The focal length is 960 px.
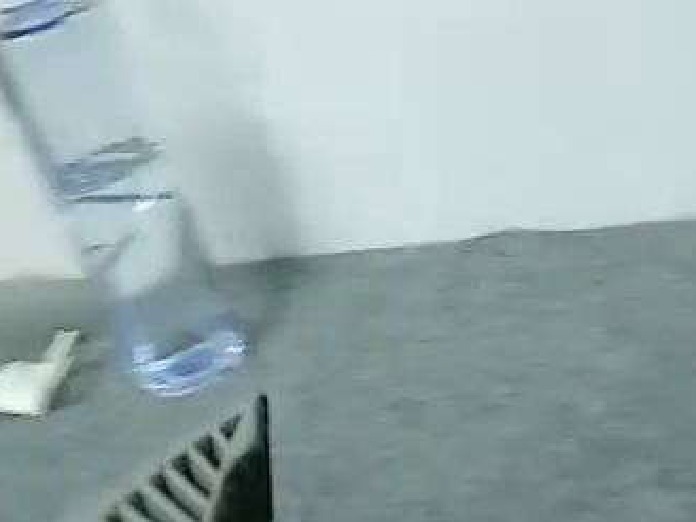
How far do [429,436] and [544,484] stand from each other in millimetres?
60

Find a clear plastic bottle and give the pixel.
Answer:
(105,200)

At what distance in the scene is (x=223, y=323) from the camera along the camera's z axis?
546 mm

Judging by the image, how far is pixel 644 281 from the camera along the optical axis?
0.49 metres

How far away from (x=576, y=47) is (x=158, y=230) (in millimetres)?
247

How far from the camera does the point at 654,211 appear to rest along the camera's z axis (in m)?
0.57

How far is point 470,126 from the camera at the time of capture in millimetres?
565

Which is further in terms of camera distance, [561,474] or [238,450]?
[561,474]

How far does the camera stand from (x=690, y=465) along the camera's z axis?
0.39 meters

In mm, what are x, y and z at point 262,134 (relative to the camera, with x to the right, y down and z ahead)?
(-53, -78, 595)

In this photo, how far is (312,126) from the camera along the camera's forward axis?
58.5cm

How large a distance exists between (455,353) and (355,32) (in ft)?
0.64

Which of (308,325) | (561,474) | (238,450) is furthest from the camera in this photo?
(308,325)

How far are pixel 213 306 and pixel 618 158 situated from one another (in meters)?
0.25

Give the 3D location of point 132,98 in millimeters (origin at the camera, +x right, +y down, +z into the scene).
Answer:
(-109, -82, 485)

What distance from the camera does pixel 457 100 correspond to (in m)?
0.56

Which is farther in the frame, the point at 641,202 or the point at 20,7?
the point at 641,202

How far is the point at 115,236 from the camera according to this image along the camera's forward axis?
1.623 feet
